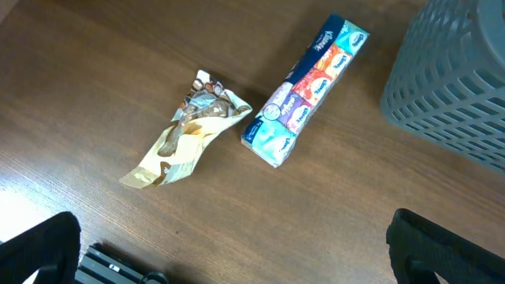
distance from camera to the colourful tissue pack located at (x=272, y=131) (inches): 16.5
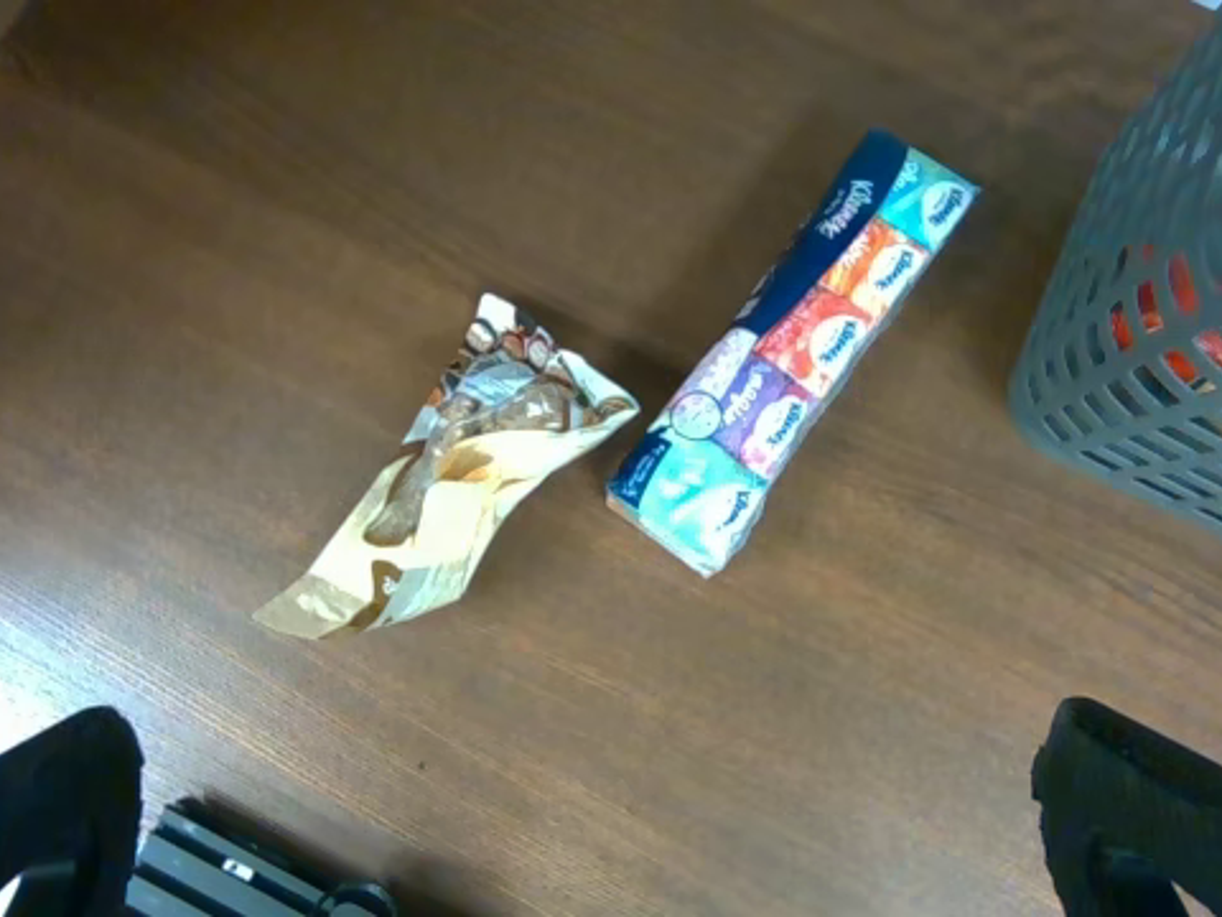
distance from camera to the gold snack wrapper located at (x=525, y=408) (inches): 17.0
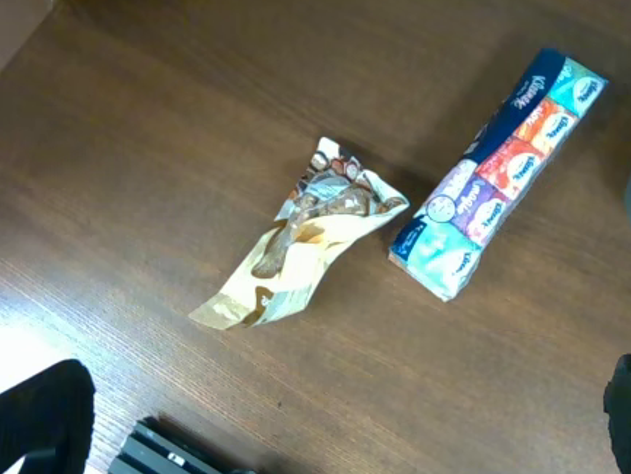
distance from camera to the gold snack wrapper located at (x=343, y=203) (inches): 17.2
